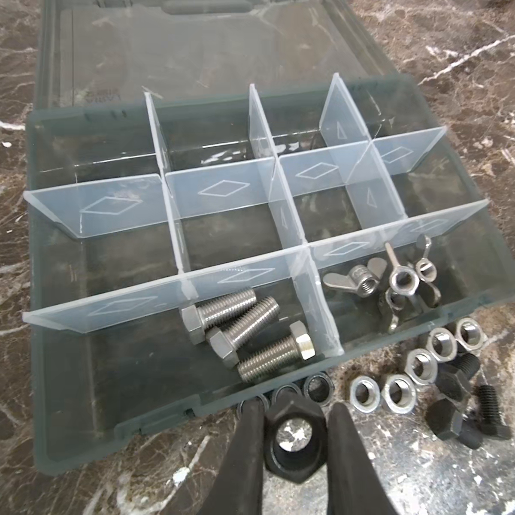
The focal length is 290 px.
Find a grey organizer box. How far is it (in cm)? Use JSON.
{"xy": [191, 199], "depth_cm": 20.6}
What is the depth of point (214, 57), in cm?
29.6
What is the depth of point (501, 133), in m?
0.327
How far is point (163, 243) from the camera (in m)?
0.219
